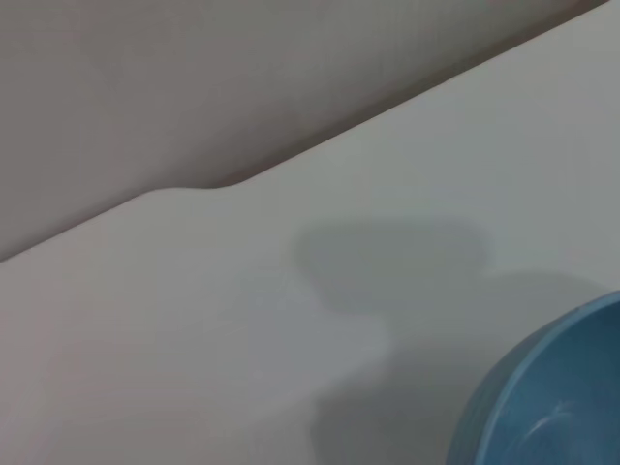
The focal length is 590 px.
**Question:** Hey, which is nearer the camera, the curved notch near (195, 188) or the spot at pixel (412, 306)?
**Answer:** spot at pixel (412, 306)

**Question:** Range to the spot at pixel (282, 263) (mm)?
**Answer:** 340

**Question:** Which lies at a shorter distance from the camera: the spot at pixel (615, 94) or the spot at pixel (181, 22)?
**Answer:** spot at pixel (181, 22)

**Question:** Which is the more distant of the spot at pixel (231, 202) and the spot at pixel (519, 305)?
**Answer:** spot at pixel (231, 202)

**Question:** How far would I have to move to get from the curved notch near (195, 188) to the spot at pixel (350, 50) in a straight line (mm)?
**Answer:** 139

**Question:** Determine the distance from the spot at pixel (282, 263) to the spot at pixel (231, 202). Give it in mm.
**Answer:** 54

**Question:** Depth estimate for the spot at pixel (350, 50), please. Give it in mm.
**Answer:** 363

